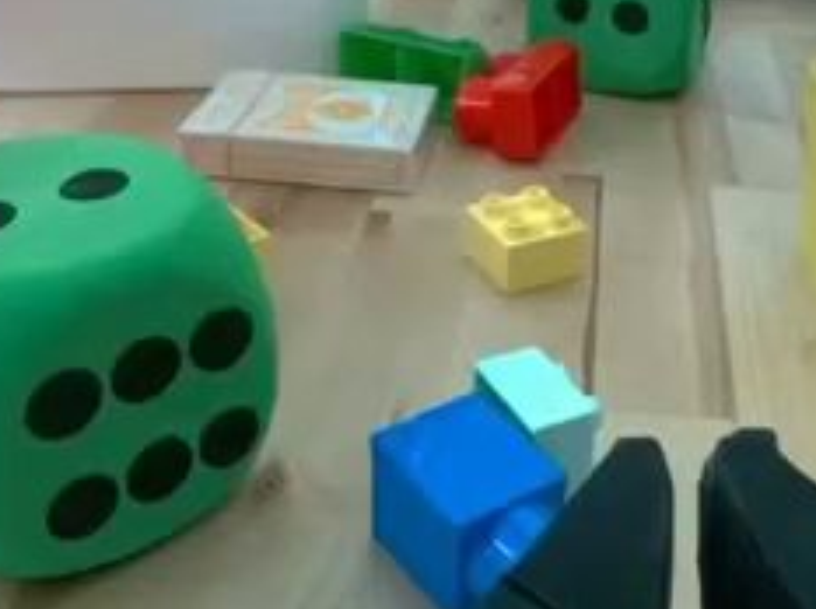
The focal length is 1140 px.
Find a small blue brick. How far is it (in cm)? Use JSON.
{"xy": [467, 484], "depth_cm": 26.1}
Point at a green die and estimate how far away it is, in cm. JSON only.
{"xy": [54, 320], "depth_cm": 23.3}
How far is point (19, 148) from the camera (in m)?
0.280
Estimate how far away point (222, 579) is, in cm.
27.2
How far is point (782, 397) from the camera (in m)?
0.350
